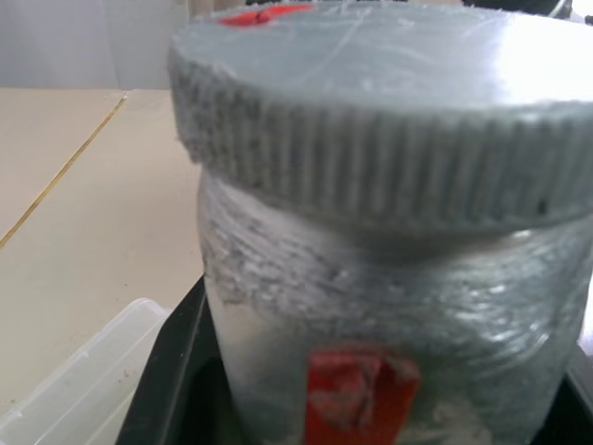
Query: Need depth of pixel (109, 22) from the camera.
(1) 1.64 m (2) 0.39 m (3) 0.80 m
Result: (3)
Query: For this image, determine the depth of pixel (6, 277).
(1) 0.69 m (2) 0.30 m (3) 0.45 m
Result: (2)
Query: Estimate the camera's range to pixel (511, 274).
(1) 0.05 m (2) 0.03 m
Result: (1)
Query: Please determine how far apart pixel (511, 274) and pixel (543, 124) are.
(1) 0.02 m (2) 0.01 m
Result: (1)
